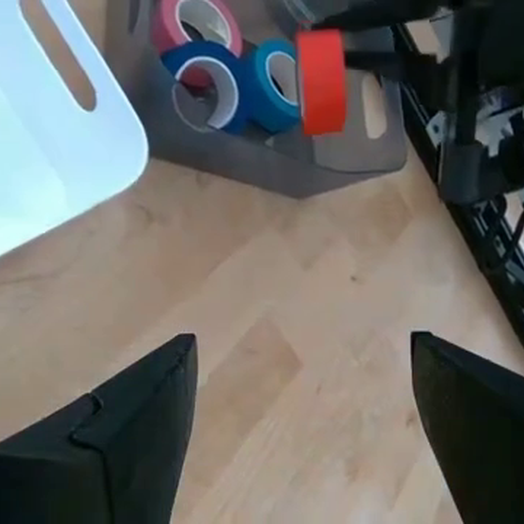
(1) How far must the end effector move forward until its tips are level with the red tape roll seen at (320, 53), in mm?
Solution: around 189 mm
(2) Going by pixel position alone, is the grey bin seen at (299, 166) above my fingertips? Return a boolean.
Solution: true
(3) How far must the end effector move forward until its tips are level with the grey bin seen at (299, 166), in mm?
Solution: around 214 mm
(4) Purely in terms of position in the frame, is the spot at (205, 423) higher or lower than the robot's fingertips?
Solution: lower
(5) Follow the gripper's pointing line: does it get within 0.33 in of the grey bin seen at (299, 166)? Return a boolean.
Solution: false
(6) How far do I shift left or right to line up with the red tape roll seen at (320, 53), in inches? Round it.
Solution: right: 1 in
